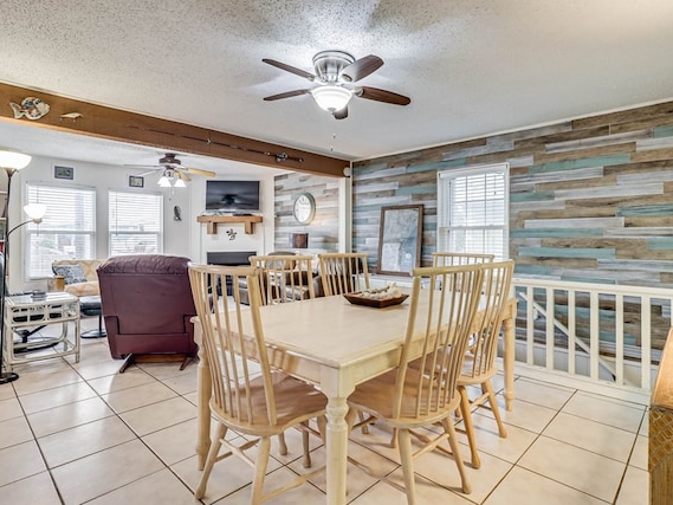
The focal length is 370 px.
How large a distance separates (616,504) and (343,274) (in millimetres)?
2099

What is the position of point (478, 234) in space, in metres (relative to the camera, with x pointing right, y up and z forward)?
(1.78, 0.22, 4.62)

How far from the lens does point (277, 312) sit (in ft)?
6.87

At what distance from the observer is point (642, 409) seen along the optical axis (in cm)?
262

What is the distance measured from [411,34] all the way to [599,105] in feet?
7.49

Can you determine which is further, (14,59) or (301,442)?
(14,59)

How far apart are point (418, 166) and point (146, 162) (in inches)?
181

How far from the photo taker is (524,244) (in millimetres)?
4141

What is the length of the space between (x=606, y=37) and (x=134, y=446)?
370cm

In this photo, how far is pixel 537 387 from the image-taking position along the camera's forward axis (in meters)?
3.06

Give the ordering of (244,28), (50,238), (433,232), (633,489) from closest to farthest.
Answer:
(633,489) → (244,28) → (433,232) → (50,238)

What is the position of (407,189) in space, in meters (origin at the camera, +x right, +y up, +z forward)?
(1.00, 0.88, 5.22)

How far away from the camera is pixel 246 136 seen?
4.62 meters

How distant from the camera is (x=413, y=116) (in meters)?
3.77

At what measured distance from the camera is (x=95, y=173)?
254 inches

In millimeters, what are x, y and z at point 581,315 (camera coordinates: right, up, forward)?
(2476, -633, 3713)

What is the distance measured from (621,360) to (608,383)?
0.22m

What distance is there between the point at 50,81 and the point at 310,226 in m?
4.37

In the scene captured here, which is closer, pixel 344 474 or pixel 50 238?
pixel 344 474

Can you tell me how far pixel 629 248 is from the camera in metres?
3.45

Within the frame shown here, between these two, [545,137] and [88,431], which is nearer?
[88,431]

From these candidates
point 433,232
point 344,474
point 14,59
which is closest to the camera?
point 344,474

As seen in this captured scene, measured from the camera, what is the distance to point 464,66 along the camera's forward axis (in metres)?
2.66
